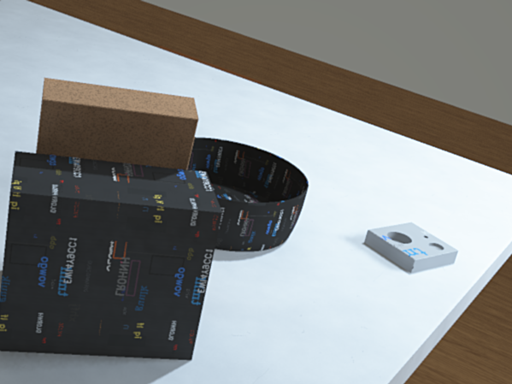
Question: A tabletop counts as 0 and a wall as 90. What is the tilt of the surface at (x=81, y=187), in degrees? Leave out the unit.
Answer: 0

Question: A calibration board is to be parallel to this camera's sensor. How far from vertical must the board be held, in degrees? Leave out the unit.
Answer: 22

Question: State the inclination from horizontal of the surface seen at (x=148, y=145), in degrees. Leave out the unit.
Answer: 79

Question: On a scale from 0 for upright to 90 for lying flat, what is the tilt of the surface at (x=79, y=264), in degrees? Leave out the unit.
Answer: 0

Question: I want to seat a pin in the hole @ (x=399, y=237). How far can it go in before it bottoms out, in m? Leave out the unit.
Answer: 0.008

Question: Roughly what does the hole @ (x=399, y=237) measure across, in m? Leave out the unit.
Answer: 0.023

